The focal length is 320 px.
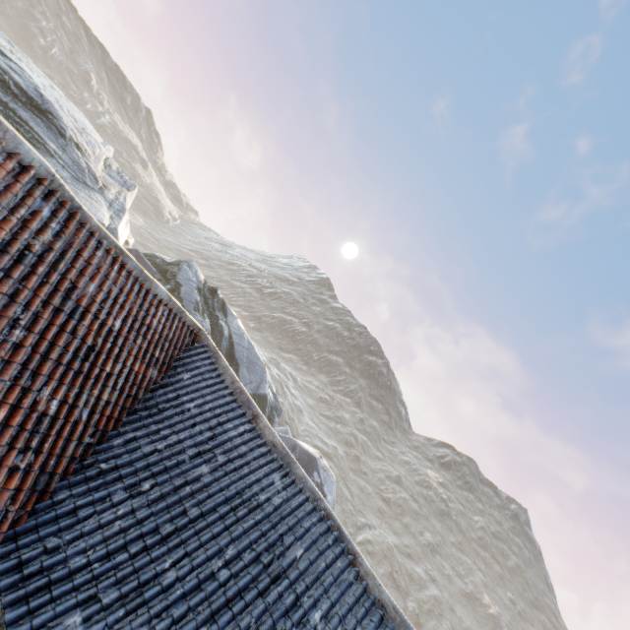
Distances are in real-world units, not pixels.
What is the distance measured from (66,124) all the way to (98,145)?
8.68 feet

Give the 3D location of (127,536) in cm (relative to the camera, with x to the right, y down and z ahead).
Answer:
(-254, 301, 427)

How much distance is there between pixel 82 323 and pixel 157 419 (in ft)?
7.02

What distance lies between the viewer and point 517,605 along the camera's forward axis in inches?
2520

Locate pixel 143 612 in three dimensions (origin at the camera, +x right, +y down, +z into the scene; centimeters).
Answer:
(-206, 357, 378)

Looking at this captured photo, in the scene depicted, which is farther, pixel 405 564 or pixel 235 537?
pixel 405 564

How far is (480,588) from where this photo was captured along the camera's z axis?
56.7 meters

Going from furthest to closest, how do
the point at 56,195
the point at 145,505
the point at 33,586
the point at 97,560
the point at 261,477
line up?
the point at 261,477 → the point at 145,505 → the point at 56,195 → the point at 97,560 → the point at 33,586

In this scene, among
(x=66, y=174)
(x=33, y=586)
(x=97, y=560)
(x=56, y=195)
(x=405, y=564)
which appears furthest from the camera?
(x=405, y=564)

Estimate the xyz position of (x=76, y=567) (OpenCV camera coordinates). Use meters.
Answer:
(-2.91, 3.08, 3.84)

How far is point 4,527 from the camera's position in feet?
12.4

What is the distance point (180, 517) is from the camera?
4.70 m

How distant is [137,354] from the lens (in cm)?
588

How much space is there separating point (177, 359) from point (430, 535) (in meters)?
69.8

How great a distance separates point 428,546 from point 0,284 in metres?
68.8

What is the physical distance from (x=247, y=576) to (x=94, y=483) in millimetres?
2567

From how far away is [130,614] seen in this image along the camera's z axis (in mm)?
3736

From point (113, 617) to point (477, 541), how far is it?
315ft

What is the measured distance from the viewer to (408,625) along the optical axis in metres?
4.54

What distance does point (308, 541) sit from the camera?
16.3ft

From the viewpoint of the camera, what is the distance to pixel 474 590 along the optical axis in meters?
55.1

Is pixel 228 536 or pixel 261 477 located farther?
pixel 261 477

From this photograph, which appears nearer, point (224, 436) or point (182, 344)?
point (224, 436)
